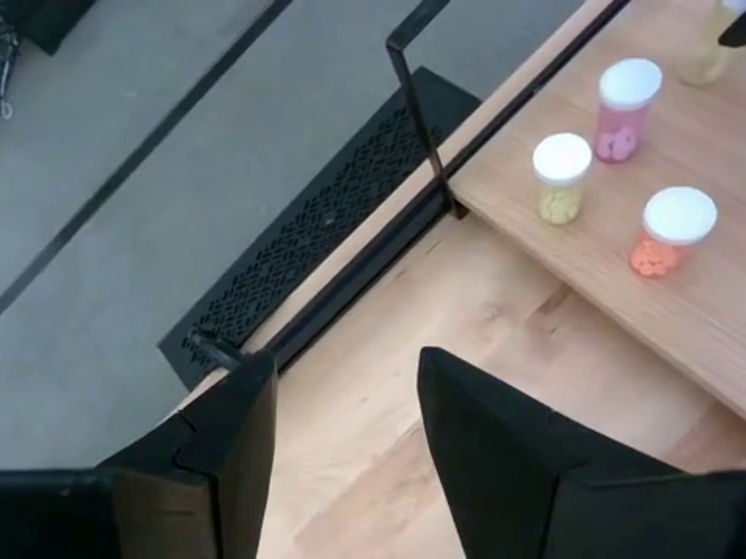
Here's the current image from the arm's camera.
Question: The small bottle near [563, 154] is the target. Which way does the white cap near [679, 210] have to move in the image to reach it, right or left?
A. left B. right
Answer: A. left

Question: In the wrist camera image, does the small bottle near [563, 154] need to be moved right or left to be at the yellowish bottle near [707, 59]?
A. right B. left
Answer: A. right

Question: Going by the picture alone, is the yellowish bottle near [707, 59] up or down from the white cap near [679, 210]? Select one.
A. up B. down
Answer: A. up

Question: Compared with the pink bottle near [631, 78], is the gripper farther left?
A. No B. Yes
Answer: B. Yes

Question: To head to the yellowish bottle near [707, 59], should the small bottle near [563, 154] move down or up in the image?
A. up B. down
Answer: A. up

Question: In the image, is the white cap near [679, 210] up or down from the pink bottle near [631, 78]?
A. down B. up
Answer: A. down

